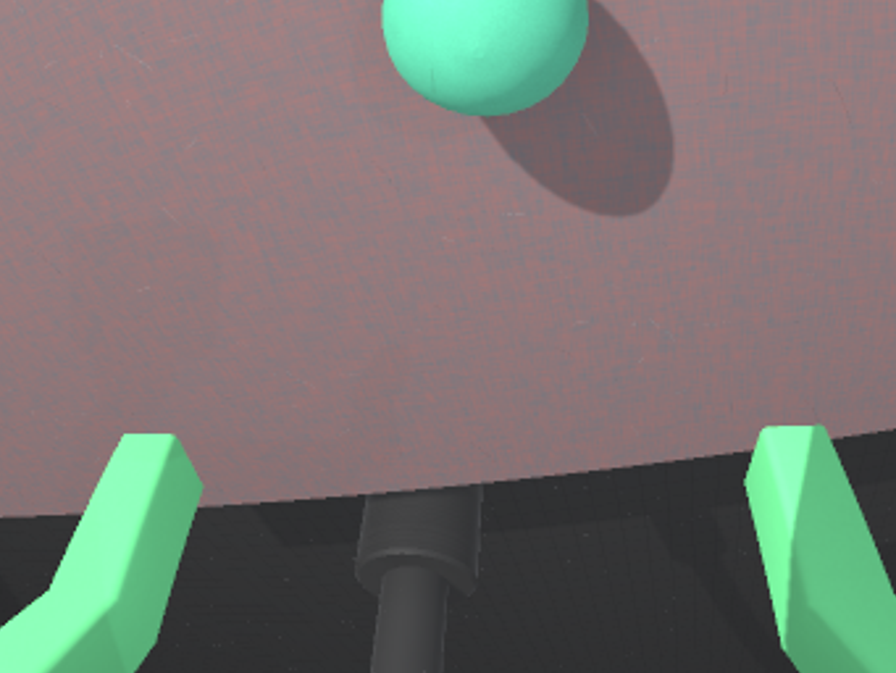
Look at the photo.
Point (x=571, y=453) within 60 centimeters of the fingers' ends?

Yes.

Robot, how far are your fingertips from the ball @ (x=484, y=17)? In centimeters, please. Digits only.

14.2

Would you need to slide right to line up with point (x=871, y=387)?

Yes.

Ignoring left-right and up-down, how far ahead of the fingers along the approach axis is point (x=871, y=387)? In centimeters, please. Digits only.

21.1

